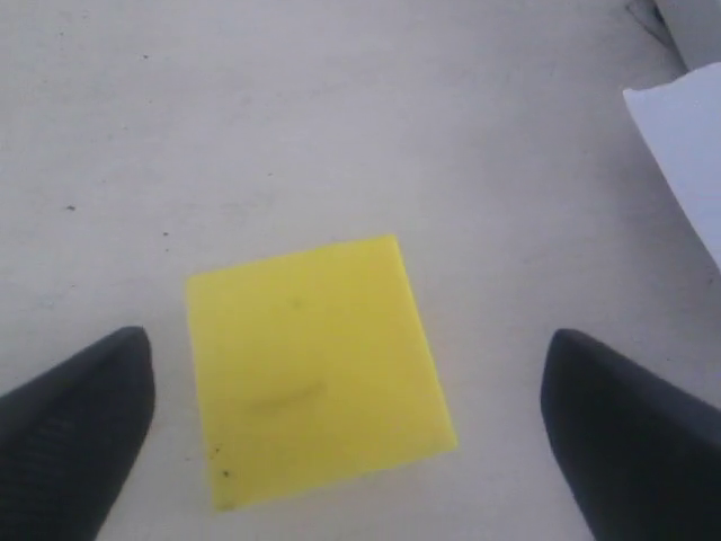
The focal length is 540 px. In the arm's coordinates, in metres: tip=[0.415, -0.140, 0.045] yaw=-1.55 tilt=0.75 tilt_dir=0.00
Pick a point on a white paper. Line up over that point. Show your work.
White paper: at (677, 115)
Spot straight below the gripper: (348, 383)
Error right in the image ≈ 0.131 m
Error up in the image ≈ 0.115 m
Image right, in the arm's axes = (cos(yaw), sin(yaw)) = (cos(-1.55), sin(-1.55)) = (0.021, -1.000)
Image up, in the arm's axes = (-sin(yaw), cos(yaw)) = (1.000, 0.021)
Move = error right × image right + error up × image up = 0.131 × (0.021, -1.000) + 0.115 × (1.000, 0.021) = (0.118, -0.129) m
Target = tip + move = (0.415, -0.140) + (0.118, -0.129) = (0.533, -0.269) m
Distance to move = √(0.118² + (-0.129)²) = 0.175 m
Lined up to begin with (within 0.02 m)? 0.175 ≥ 0.02, so no
